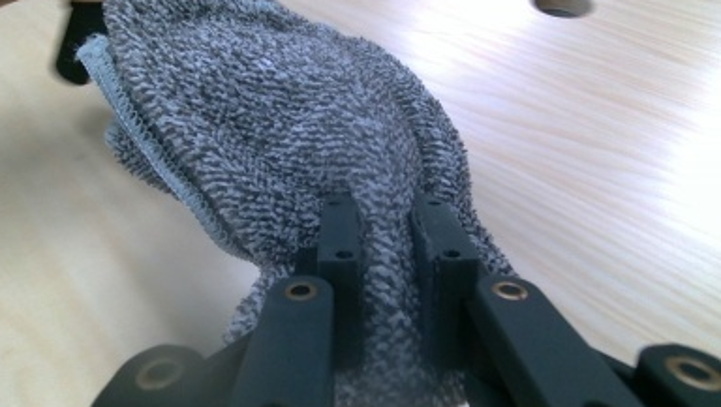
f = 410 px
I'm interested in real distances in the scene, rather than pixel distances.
What's the straight distance from point [584, 334] over to point [25, 98]? -> about 0.393 m
Find the real distance, not the image one, between point [581, 141] and point [81, 374]. -> about 0.290 m
Compute the depth of point [534, 162] in camera coordinates. -> about 0.241 m
Would point [581, 141] be more than 0.4 m from the camera in this shot? (yes/no) -> no
Please determine whether point [81, 374] is closer to the camera than point [25, 98]. (yes/no) -> yes
